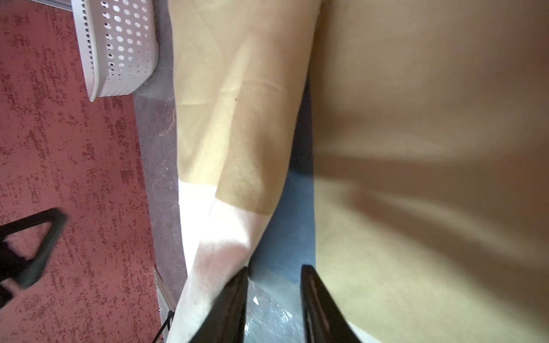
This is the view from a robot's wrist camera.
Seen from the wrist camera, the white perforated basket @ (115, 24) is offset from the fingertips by 23 centimetres to the left.
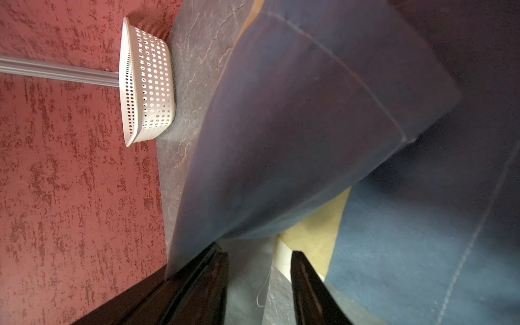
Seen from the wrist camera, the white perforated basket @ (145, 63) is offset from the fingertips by 24 centimetres to the left.
